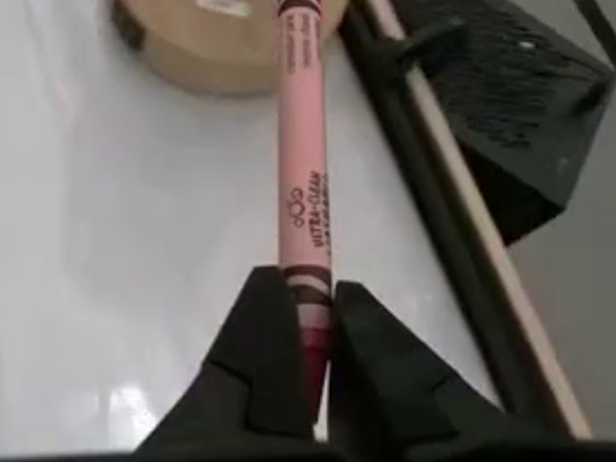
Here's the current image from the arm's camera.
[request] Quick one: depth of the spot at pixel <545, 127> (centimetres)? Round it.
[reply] Looks like 88 centimetres.
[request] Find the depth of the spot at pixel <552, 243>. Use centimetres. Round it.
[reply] Roughly 157 centimetres from the viewpoint.
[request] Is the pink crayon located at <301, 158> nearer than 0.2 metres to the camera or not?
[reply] Yep
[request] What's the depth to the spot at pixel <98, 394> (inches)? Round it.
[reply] About 13 inches from the camera.
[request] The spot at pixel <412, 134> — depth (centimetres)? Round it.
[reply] Roughly 43 centimetres from the viewpoint.
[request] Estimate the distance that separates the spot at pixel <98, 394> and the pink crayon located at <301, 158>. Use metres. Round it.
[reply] Estimated: 0.25 metres.
